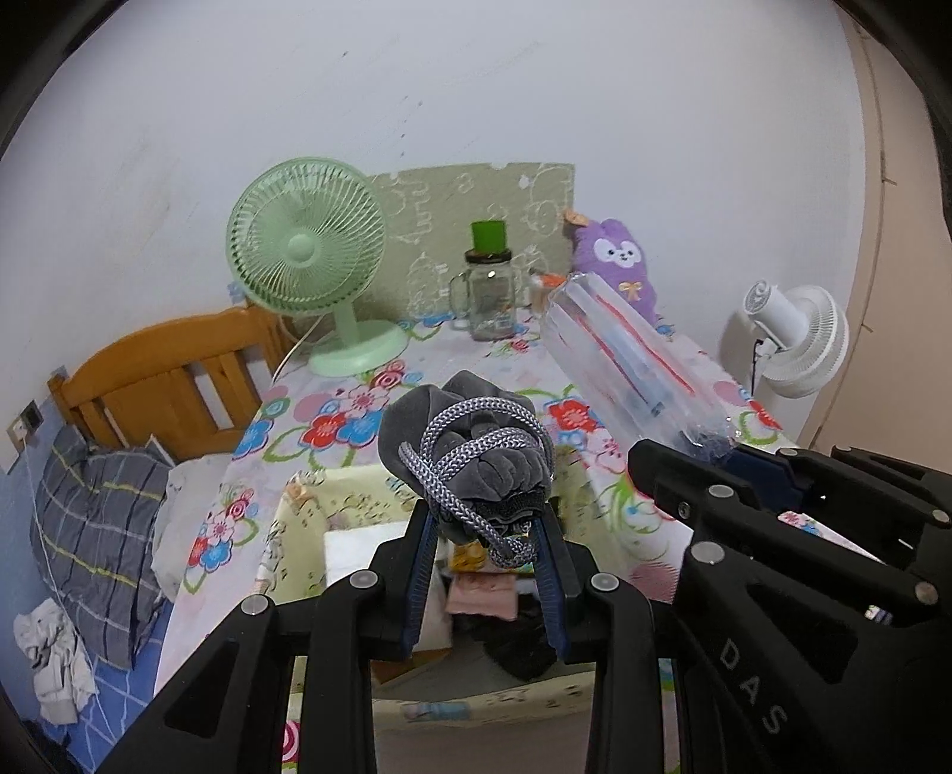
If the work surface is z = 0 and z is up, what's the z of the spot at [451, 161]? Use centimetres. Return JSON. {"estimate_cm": 29.3}
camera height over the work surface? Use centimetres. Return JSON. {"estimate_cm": 26.0}
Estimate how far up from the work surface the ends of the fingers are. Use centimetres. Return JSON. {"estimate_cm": 15.3}
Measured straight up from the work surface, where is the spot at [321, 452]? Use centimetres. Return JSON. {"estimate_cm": 0.0}
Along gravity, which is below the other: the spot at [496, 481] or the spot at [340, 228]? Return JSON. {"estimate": "spot at [496, 481]"}
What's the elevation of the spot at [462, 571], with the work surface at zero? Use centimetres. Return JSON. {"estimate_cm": 6.0}
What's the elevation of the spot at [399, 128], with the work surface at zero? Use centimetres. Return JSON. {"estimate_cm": 36.9}
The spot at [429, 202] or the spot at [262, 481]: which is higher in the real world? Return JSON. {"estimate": "spot at [429, 202]"}
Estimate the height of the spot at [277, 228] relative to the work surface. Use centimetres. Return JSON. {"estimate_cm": 24.3}
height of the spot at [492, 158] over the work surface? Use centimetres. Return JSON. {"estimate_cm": 29.5}
